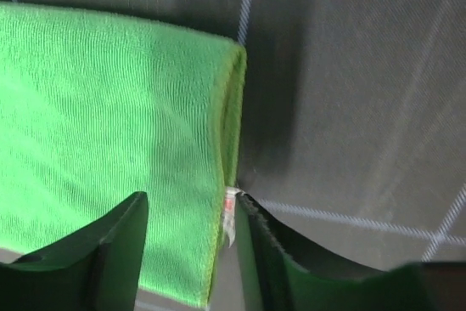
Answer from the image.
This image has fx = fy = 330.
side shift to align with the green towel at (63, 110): Left: 6 cm.
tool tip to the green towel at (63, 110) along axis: 3 cm.
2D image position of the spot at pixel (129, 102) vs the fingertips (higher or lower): Higher.
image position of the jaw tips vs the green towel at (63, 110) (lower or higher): Lower.
